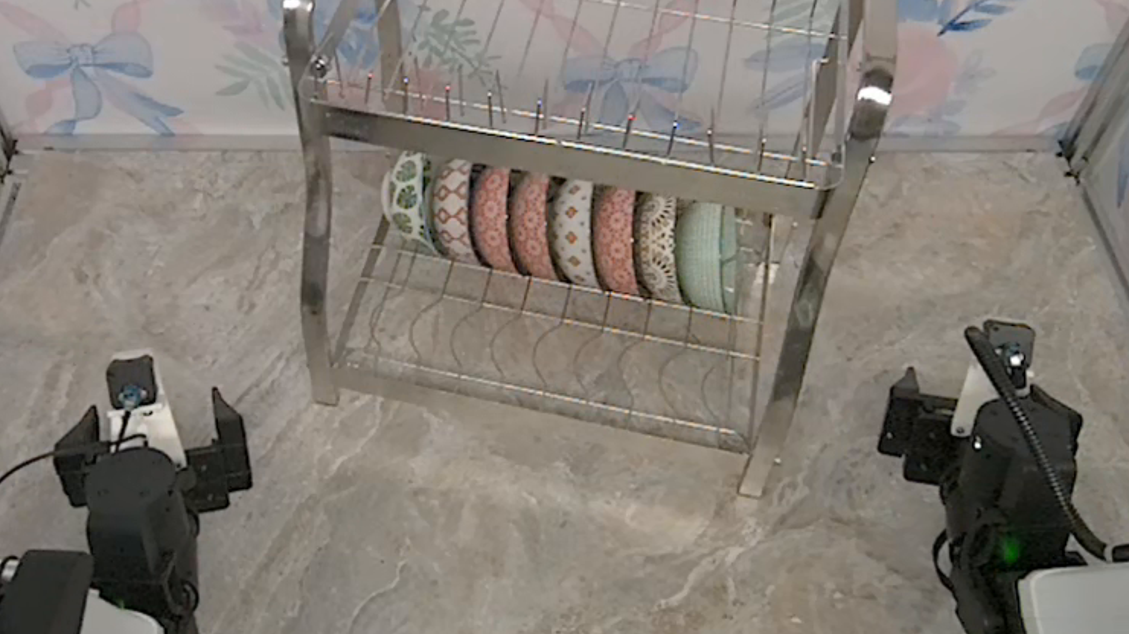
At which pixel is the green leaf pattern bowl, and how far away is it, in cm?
(407, 195), 102.5 cm
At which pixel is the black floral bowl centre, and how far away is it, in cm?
(489, 198), 101.9 cm
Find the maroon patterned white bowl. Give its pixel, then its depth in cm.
(657, 212), 100.7 cm
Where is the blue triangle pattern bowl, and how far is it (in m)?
(454, 223), 1.025 m
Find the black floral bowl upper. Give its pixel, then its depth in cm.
(613, 224), 100.1 cm
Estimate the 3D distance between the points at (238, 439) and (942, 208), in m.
0.76
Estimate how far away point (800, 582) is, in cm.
92.4
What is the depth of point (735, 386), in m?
1.02
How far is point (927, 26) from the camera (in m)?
1.16
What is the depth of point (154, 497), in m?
0.72
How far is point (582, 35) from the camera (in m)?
1.15
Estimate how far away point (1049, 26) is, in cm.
115.4
